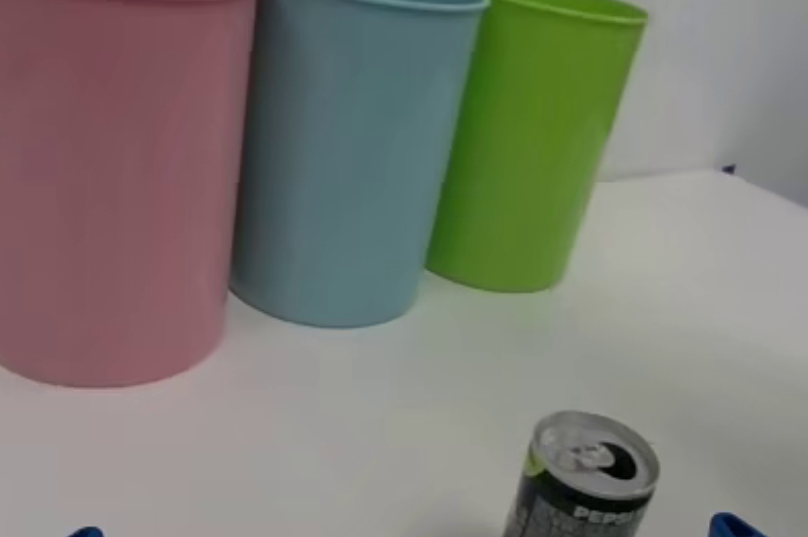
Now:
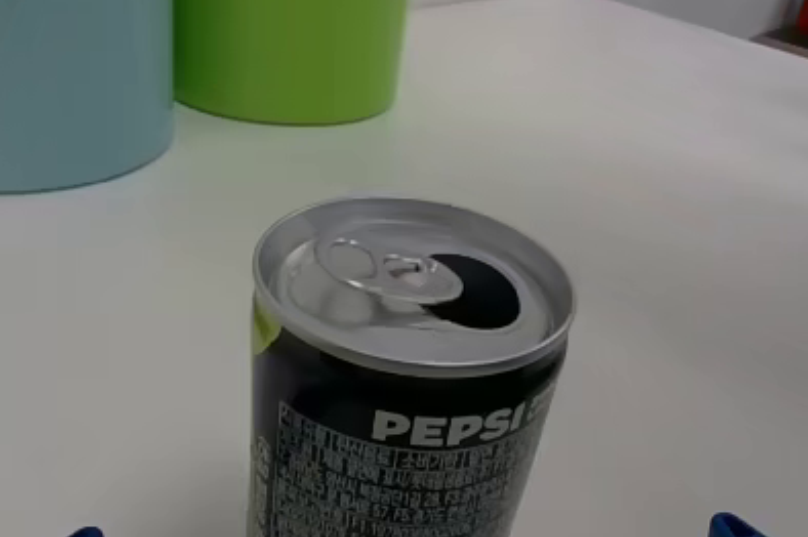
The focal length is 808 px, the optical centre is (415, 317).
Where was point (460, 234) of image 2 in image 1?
[614, 434]
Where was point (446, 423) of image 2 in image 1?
[602, 514]
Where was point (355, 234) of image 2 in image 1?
[573, 429]
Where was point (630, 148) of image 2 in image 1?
[737, 332]
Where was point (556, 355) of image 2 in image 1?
[649, 494]
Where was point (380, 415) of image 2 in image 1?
[578, 507]
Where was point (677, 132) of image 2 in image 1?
[778, 320]
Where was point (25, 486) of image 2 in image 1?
[364, 511]
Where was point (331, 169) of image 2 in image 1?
[521, 328]
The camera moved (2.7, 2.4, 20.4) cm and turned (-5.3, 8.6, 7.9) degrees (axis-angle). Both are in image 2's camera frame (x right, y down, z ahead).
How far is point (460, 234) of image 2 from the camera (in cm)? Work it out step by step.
In image 1: (614, 434)
Lens distortion: small
Corrected for the turn = (614, 434) rotated by (5.3, -8.6, -7.9) degrees = (497, 337)
Disparity in y = 337 - 234 = 103 px
Pixels from centre = 337 - 317 = 20 px
Depth = (focal length * move down - pixels from centre * move ahead) / disparity = (808 * 2.4 - 20 * 20.4) / 103 = (1939.2 - 408) / 103 = 1531.2 / 103 = 14.9 cm
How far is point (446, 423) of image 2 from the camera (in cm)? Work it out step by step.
In image 1: (602, 514)
Lens distortion: small
Corrected for the turn = (602, 514) rotated by (5.3, -8.6, -7.9) degrees = (495, 415)
Disparity in x = 495 - 446 = 49 px
Pixels from centre = 495 - 415 = 80 px
Depth = (focal length * move right - pixels from centre * move ahead) / disparity = (808 * 2.7 - 80 * 20.4) / 49 = (2181.6 - 1632) / 49 = 549.6 / 49 = 11.2 cm
